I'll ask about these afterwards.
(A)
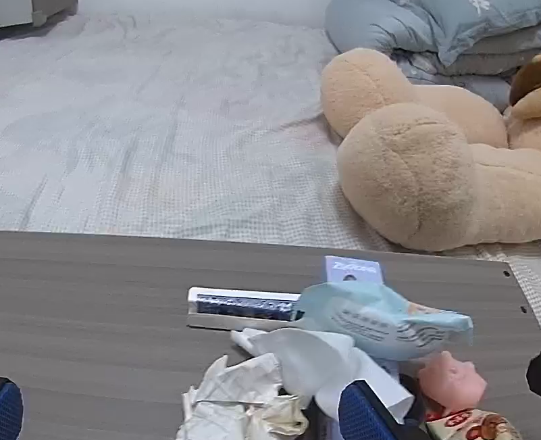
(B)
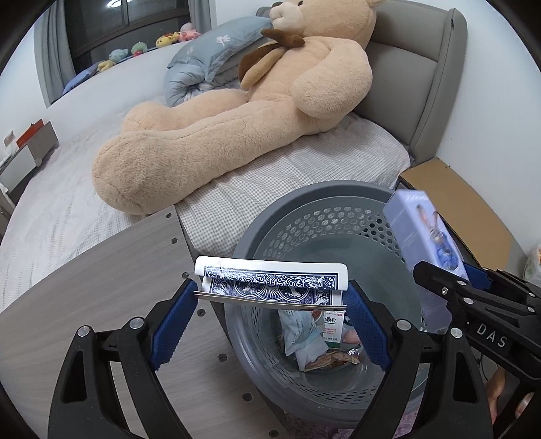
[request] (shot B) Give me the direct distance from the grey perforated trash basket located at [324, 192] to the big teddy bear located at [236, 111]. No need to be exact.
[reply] About 34 centimetres.
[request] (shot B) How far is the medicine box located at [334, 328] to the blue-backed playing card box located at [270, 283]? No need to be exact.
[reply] About 31 centimetres.
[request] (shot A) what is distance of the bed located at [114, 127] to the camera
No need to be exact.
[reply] About 69 centimetres.
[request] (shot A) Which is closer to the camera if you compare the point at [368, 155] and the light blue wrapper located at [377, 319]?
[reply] The light blue wrapper located at [377, 319].
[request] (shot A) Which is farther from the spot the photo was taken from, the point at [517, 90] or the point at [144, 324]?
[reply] The point at [517, 90].
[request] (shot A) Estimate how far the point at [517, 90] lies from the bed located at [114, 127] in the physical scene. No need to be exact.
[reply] About 82 centimetres.
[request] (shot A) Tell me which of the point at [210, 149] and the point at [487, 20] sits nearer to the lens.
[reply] The point at [210, 149].
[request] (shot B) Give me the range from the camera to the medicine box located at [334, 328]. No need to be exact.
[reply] About 34 centimetres.
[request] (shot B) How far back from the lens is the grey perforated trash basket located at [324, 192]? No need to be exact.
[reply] About 24 centimetres.
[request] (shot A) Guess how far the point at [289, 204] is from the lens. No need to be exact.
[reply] About 58 centimetres.
